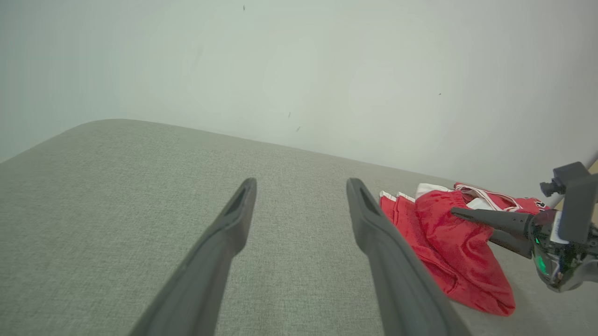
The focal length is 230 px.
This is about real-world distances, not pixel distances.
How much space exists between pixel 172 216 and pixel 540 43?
0.974 meters

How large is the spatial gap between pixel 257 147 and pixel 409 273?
41.3cm

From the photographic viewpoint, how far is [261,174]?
1.175 ft

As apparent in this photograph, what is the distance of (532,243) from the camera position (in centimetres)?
22.5

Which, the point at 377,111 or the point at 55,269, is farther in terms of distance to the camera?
the point at 377,111

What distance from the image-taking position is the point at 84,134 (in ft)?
1.119

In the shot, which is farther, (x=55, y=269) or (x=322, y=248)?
(x=322, y=248)

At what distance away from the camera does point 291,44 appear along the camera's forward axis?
510mm

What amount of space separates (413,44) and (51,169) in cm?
73.0

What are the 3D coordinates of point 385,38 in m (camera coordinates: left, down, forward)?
(-0.203, -0.338, 0.532)

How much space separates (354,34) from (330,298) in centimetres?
55.3

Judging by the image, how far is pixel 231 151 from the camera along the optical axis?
40.2cm

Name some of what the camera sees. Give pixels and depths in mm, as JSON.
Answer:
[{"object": "garment", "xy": [466, 261], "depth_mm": 251}]

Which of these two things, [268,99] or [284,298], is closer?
[284,298]

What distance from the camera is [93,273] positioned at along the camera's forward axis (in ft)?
0.586

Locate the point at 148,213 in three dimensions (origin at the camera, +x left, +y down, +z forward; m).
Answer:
(0.168, 0.039, 0.244)

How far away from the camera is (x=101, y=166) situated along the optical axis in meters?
0.285

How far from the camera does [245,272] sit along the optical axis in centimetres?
22.0
